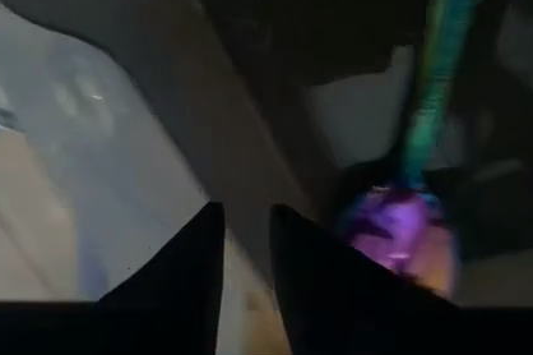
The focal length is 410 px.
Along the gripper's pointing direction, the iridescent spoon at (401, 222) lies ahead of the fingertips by 4.2 cm.
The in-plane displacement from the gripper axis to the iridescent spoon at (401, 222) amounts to 6.0 cm to the right and 2.2 cm down.
